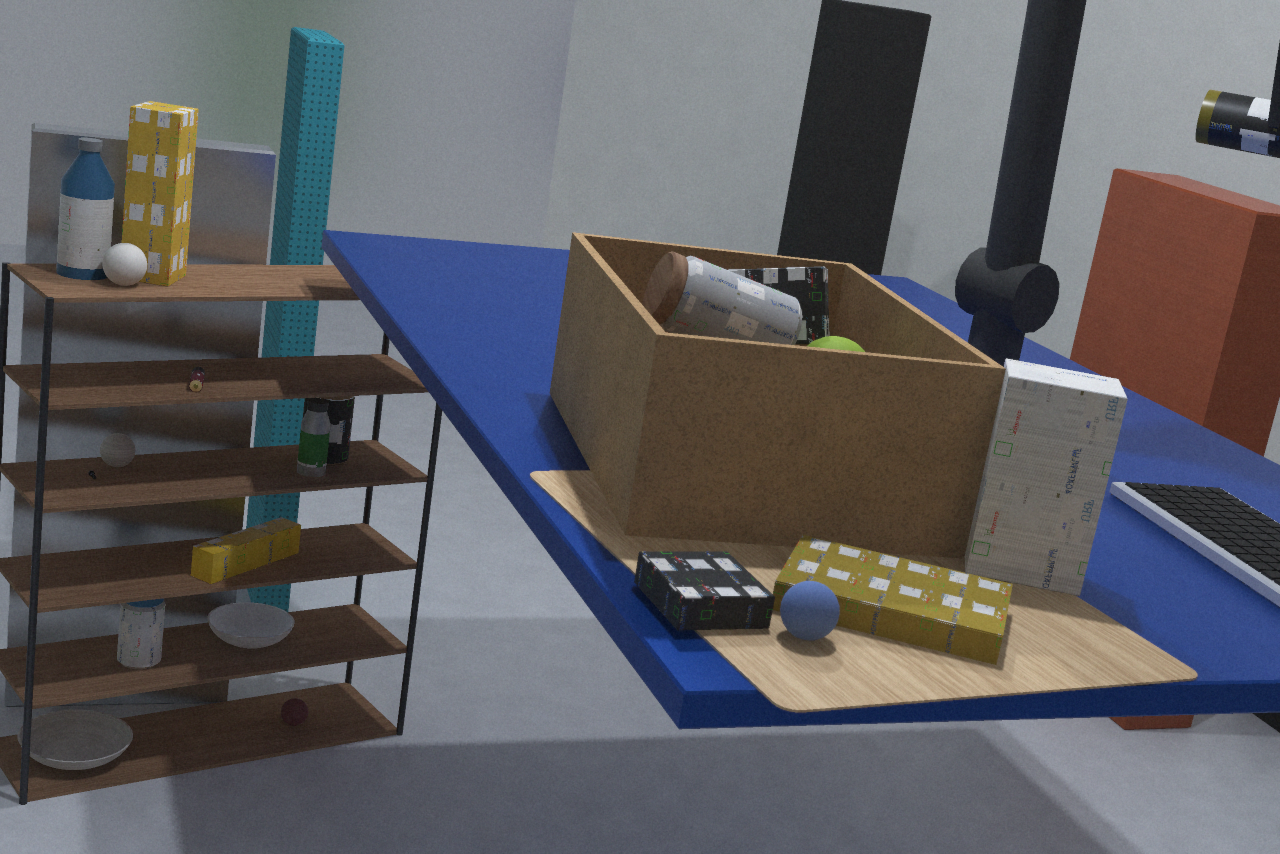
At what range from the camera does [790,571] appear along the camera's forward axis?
128.3 cm

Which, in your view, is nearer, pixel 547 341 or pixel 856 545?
pixel 856 545

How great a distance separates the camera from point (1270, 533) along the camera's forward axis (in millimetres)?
1601

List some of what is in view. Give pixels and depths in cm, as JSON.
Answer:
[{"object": "book", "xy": [903, 598], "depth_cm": 126.4}, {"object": "box", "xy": [1045, 476], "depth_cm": 137.4}]

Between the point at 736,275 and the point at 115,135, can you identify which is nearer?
the point at 736,275

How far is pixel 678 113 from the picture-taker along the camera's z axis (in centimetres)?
594.8

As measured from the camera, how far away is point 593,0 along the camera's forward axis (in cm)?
631.8

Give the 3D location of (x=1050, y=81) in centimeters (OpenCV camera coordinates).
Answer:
(42.4, -35.7, 173.9)

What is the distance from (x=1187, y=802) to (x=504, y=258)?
1.51 meters

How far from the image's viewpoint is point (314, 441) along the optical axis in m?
2.47

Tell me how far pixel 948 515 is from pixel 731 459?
20.2 cm

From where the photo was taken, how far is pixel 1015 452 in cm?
137.3

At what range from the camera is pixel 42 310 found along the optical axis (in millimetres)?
2402

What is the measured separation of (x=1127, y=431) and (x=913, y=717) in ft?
2.94

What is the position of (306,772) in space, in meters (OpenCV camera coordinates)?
(-0.500, 0.518, 2.523)

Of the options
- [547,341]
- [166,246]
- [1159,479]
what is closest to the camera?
[1159,479]

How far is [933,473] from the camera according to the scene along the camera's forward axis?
141.2 centimetres

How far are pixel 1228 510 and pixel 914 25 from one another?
221.5cm
